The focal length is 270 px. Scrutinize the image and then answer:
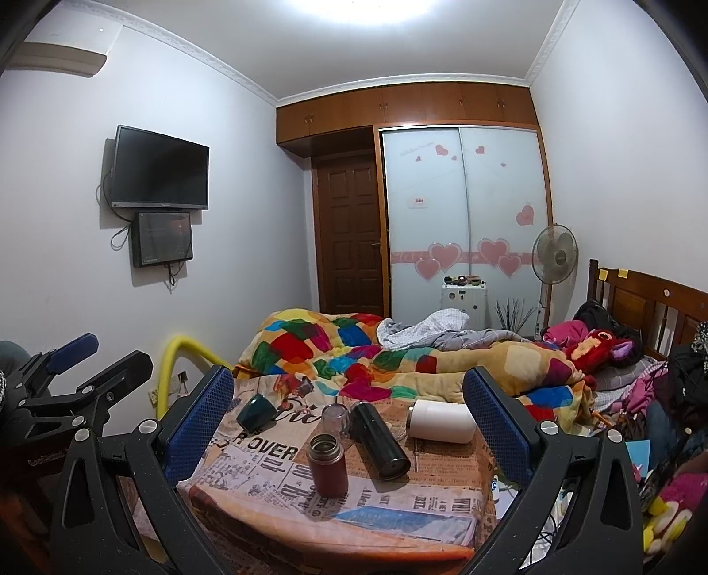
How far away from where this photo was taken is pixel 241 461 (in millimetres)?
474

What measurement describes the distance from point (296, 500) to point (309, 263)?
3.024 metres

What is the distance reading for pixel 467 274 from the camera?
2.193 metres

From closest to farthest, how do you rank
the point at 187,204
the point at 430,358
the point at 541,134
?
the point at 430,358, the point at 187,204, the point at 541,134

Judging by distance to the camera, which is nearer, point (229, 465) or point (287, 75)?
point (229, 465)

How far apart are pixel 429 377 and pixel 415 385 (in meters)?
0.055

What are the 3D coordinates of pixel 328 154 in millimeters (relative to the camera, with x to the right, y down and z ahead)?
(-200, -1641, 2952)

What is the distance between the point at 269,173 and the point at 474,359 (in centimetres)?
239.0

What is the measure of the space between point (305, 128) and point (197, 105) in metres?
1.205

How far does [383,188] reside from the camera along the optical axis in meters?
2.269

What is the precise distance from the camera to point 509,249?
6.652 feet

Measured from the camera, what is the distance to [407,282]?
2.388 m

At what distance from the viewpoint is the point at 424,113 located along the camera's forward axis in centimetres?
199.2

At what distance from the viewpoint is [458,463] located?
1.378 ft

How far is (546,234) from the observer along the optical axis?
148.3 cm

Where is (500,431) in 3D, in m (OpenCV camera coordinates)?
(0.057, 0.051, 0.080)
